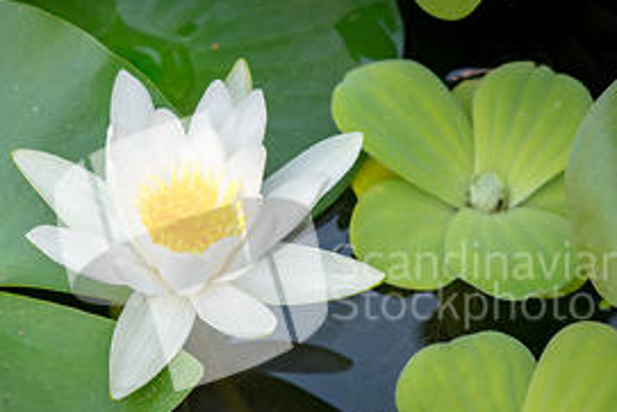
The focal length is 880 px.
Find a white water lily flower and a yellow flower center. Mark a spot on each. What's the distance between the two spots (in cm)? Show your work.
White water lily flower: pixel (192, 221), depth: about 25.8 cm
Yellow flower center: pixel (190, 208), depth: about 26.0 cm
Gap in the image plane: about 0.4 cm
Depth gap = 26.0 - 25.8 = 0.2 cm
Distance = sqrt(gap in the image plane^2 + depth gap^2) = sqrt(0.4^2 + 0.2^2) = 0.4 cm
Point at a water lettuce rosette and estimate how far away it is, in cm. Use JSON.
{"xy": [465, 176], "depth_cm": 31.5}
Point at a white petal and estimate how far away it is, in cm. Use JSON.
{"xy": [306, 276], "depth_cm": 26.4}
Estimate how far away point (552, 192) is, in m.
0.312
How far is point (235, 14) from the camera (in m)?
0.335
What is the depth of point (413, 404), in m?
0.266
